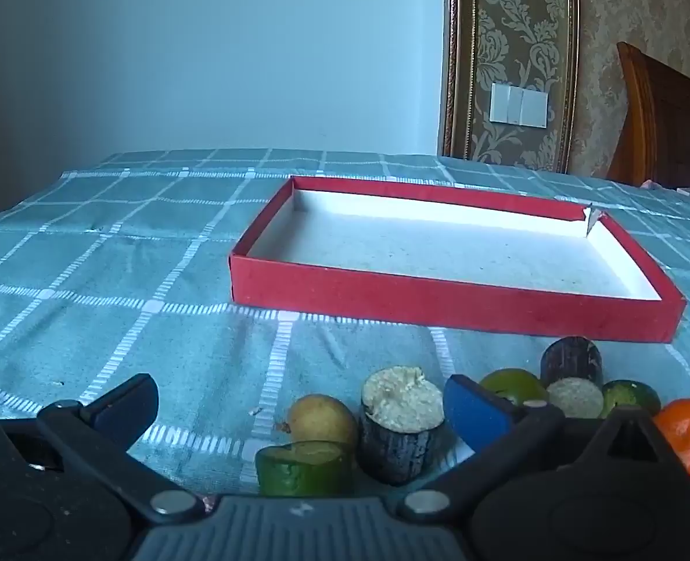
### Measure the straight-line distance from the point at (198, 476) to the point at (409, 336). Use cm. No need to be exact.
roughly 14 centimetres

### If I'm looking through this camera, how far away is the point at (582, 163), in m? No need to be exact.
Depth: 1.08 metres.

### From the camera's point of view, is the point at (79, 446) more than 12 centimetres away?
No

